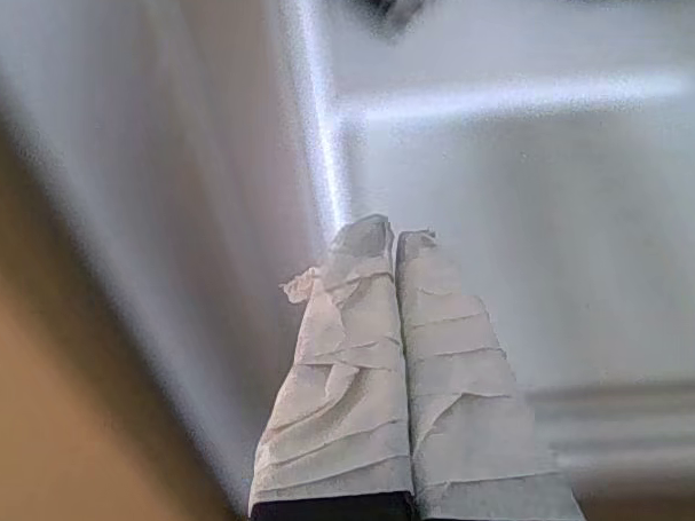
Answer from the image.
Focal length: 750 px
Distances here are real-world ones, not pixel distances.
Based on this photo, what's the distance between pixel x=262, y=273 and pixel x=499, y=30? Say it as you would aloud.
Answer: Twenty-seven centimetres.
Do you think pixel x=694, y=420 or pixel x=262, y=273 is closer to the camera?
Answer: Pixel x=262, y=273.
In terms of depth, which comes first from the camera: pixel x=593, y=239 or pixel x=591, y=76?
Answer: Pixel x=591, y=76.
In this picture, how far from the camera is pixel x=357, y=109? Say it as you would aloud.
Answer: Fifty-five centimetres.
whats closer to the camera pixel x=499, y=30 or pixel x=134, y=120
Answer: Pixel x=134, y=120.
